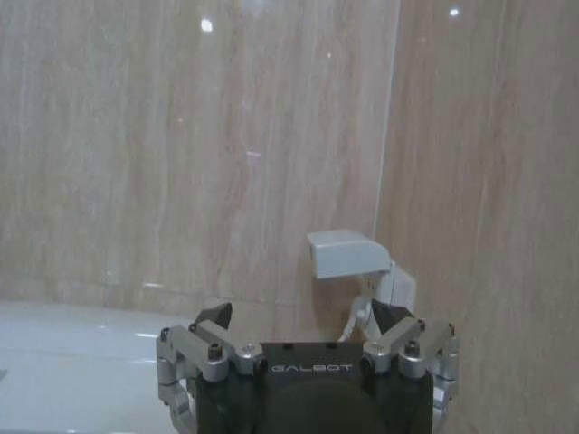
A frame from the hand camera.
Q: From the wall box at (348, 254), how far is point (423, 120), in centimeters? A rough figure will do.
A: 20 cm
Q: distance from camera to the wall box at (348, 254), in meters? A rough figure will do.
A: 0.41 m
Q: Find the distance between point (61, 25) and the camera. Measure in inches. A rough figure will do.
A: 19 in
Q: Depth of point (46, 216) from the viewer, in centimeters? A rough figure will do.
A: 47 cm
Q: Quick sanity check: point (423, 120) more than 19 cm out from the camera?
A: yes
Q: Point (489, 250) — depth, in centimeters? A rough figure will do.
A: 31 cm
